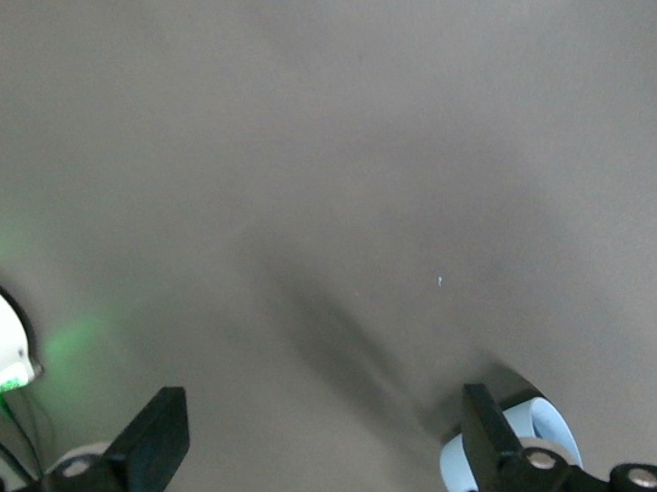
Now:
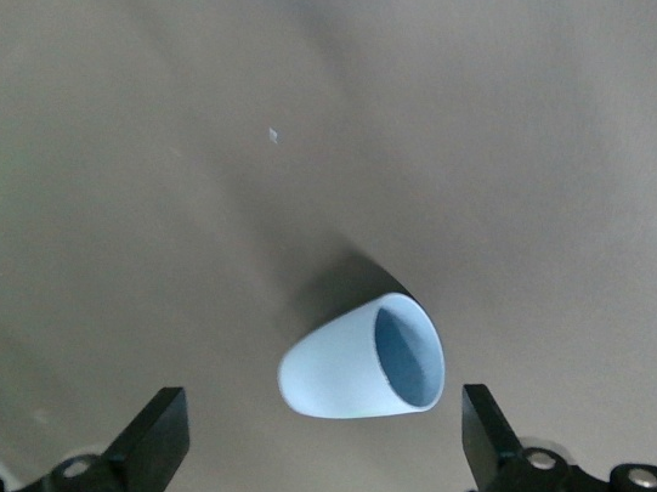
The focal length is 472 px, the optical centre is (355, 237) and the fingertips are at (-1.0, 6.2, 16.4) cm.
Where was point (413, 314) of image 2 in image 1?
[550, 415]
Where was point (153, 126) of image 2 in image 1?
[339, 273]
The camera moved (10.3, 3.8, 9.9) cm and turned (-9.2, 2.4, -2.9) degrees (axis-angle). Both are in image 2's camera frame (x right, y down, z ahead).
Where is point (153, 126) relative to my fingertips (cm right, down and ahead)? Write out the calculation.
Same point in image 1: (339, 273)
Lens distortion: small
With the camera's turn undone = (339, 273) rotated by (9.2, -2.4, 2.9) degrees = (319, 196)
Parallax in x = 319 − 153 = 166 px
Pixels from centre = 319 − 355 = -36 px
Depth = (focal length × move right − pixels from centre × move ahead) ÷ parallax = (472 × 10.3 − (-36) × 9.9) ÷ 166 = (4861.6 − (-356.4)) ÷ 166 = 5218 ÷ 166 = 31.4 cm
Right of the camera ≈ -13.6 cm
Down from the camera ≈ -7.4 cm
From the fingertips = (right, down, depth) − fingertips = (-13.6, -7.4, 31.4) − (-1.0, 6.2, 16.4) = (-12.6, -13.6, 15.0) cm
Would the fingertips close on that exact spot? no
